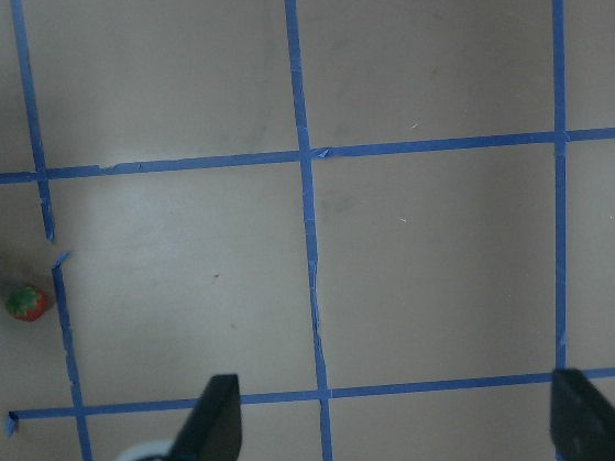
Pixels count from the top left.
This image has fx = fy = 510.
Question: which way to nudge the arm for the small red strawberry, left or right
Options: right | left
Answer: left

Question: how far in front of the tool tip is the small red strawberry, along the approach
Options: 19.4 cm | 12.7 cm | 29.6 cm
Answer: 29.6 cm

